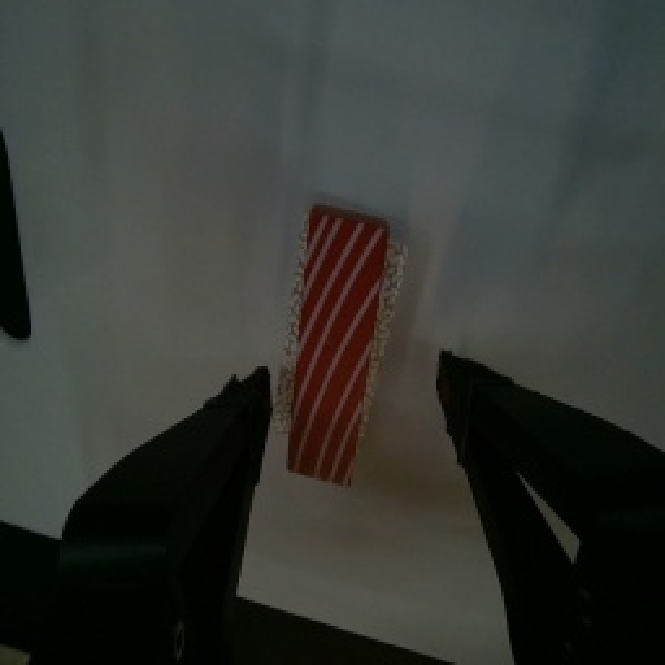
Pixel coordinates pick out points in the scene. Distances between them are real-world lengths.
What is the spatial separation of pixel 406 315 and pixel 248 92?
94mm

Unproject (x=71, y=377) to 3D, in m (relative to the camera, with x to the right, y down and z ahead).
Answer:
(-0.144, 0.020, 0.222)

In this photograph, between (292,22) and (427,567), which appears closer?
(292,22)

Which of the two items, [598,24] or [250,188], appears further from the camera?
[250,188]

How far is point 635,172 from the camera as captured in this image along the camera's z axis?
14.5cm

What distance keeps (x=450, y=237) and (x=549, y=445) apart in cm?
9.2

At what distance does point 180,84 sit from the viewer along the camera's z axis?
0.17 m

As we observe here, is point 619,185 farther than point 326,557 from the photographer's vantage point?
No

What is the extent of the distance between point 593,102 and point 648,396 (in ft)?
0.31

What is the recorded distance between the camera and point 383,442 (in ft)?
0.65

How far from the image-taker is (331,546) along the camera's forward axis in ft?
0.73

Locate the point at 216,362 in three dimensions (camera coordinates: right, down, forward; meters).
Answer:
(-0.058, 0.012, 0.201)

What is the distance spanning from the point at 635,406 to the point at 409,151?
0.407 feet

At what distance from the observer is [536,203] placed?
0.15 meters

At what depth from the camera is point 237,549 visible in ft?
0.36

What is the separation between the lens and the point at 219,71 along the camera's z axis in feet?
0.53

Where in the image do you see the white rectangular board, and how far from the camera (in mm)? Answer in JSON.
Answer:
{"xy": [157, 157], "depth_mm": 176}

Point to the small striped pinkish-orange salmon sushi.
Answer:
(346, 344)

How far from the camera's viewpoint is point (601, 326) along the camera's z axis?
0.16 metres
